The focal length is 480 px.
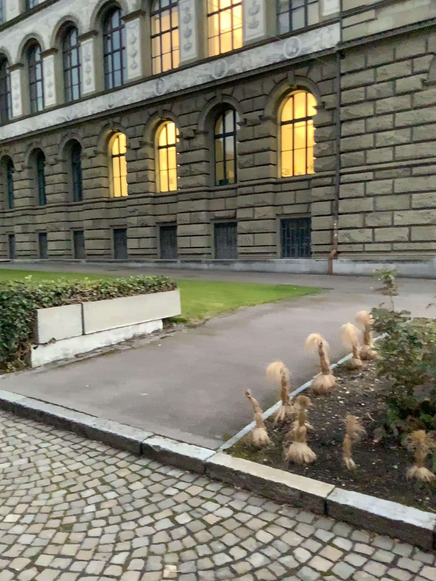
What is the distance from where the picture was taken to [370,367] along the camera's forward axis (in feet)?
14.2

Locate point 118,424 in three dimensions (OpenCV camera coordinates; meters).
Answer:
(-0.79, 1.12, 3.82)

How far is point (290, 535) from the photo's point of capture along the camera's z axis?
8.16 feet

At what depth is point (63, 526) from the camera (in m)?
2.64

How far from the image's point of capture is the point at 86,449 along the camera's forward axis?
362cm

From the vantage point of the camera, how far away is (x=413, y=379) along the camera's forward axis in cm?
316

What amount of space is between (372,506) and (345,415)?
94 centimetres

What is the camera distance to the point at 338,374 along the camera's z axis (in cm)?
441

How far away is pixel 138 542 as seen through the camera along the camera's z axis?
2477 millimetres

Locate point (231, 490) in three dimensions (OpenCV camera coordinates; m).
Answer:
(0.09, 1.26, 2.94)

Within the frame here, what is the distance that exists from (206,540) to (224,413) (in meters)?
1.54

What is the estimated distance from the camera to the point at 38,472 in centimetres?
328

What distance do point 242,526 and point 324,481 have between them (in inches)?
22.6

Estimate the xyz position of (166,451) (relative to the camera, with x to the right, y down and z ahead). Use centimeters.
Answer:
(-37, 120, 343)

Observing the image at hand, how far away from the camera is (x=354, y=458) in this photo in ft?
9.93
